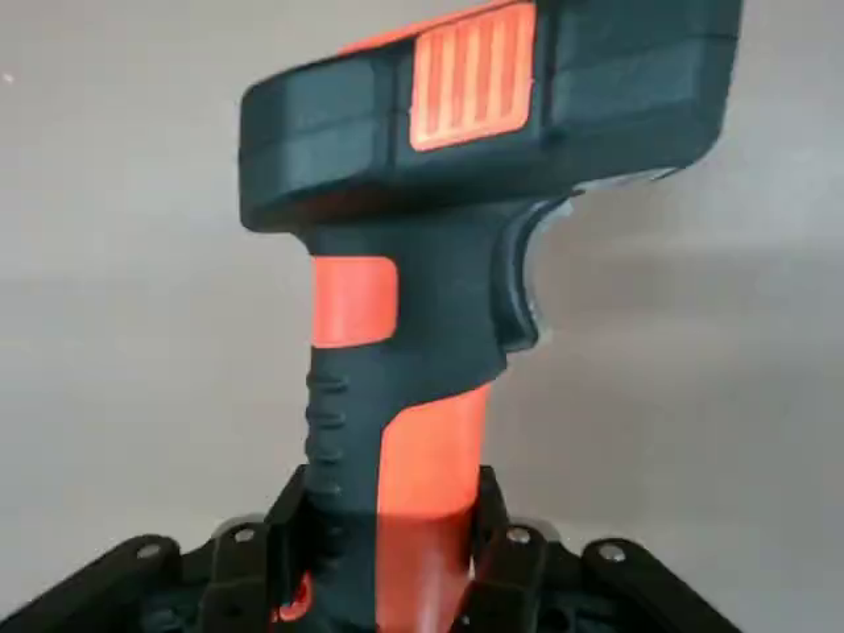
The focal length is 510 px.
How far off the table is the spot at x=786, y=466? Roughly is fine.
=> 0 cm
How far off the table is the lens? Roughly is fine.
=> 25 cm
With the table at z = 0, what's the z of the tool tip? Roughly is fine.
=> 11 cm
